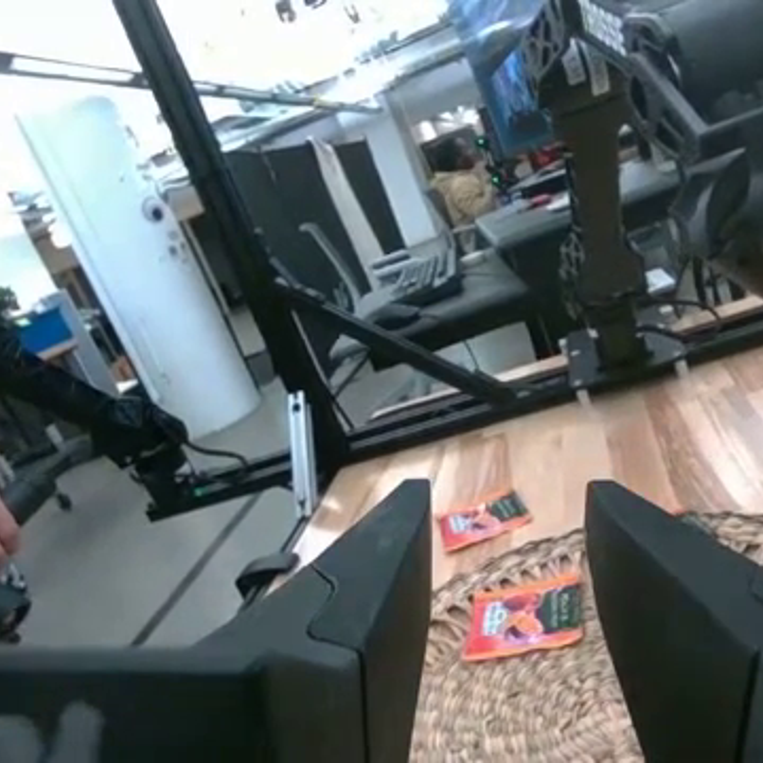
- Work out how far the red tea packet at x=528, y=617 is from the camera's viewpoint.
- That's 0.433 meters.
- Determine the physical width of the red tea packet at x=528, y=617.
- About 0.073 meters across.
